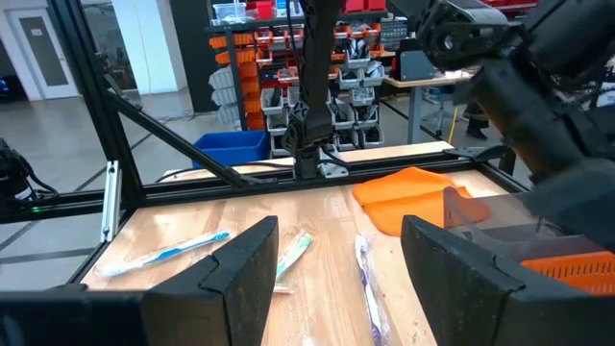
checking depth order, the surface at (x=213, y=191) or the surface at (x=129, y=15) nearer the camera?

surface at (x=213, y=191)

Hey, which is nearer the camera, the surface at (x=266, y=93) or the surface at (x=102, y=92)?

surface at (x=102, y=92)

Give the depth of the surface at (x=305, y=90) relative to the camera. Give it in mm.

559

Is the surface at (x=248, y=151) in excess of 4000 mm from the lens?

no

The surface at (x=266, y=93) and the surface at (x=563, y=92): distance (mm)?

2117

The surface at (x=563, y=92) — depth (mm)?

253

